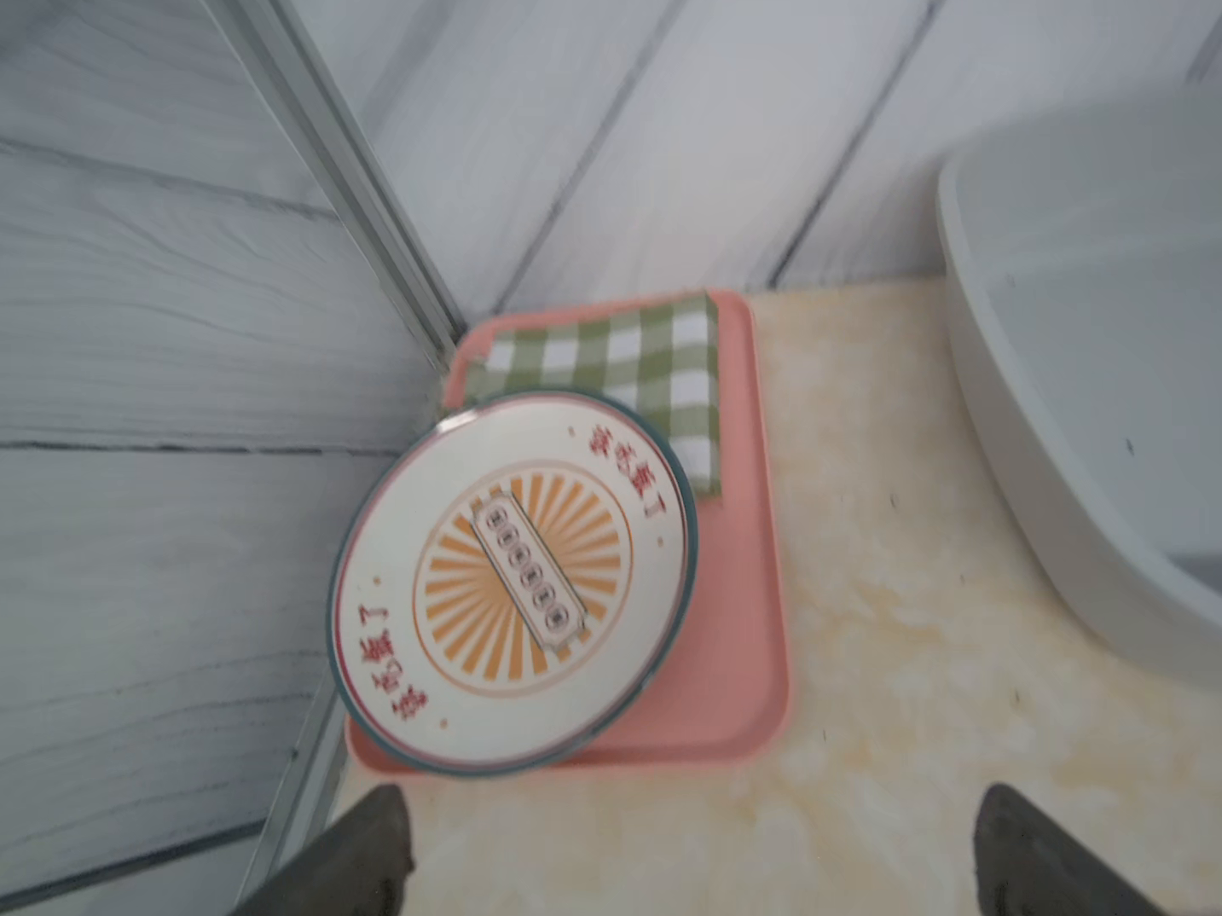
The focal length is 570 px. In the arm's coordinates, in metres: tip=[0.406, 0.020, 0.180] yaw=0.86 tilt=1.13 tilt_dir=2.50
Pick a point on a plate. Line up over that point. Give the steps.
Plate: pixel (520, 554)
Going straight down, the gripper lands at: (730, 882)
Error right in the image ~ -0.104 m
Error up in the image ~ 0.138 m
Image right, in the arm's axes = (cos(yaw), sin(yaw)) = (cos(0.86), sin(0.86)) = (0.652, 0.758)
Image up, in the arm's axes = (-sin(yaw), cos(yaw)) = (-0.758, 0.652)
Move = error right * image right + error up * image up = -0.104 * (0.652, 0.758) + 0.138 * (-0.758, 0.652) = (-0.172, 0.011) m
Target = tip + move = (0.406, 0.020) + (-0.172, 0.011) = (0.234, 0.031) m
Length of the move = sqrt((-0.172)**2 + 0.011**2) = 0.172 m
Lined up before the move (within 0.02 m)? 0.172 >= 0.02, so no
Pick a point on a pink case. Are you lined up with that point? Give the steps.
Pink case: pixel (708, 714)
Going straight down, the gripper lands at: (730, 882)
Error right in the image ~ -0.005 m
Error up in the image ~ 0.060 m
Image right, in the arm's axes = (cos(yaw), sin(yaw)) = (cos(0.86), sin(0.86)) = (0.652, 0.758)
Image up, in the arm's axes = (-sin(yaw), cos(yaw)) = (-0.758, 0.652)
Move = error right * image right + error up * image up = -0.005 * (0.652, 0.758) + 0.060 * (-0.758, 0.652) = (-0.049, 0.035) m
Target = tip + move = (0.406, 0.020) + (-0.049, 0.035) = (0.357, 0.055) m
Length of the move = sqrt((-0.049)**2 + 0.035**2) = 0.060 m
Lined up (within 0.02 m)? 0.060 >= 0.02, so no
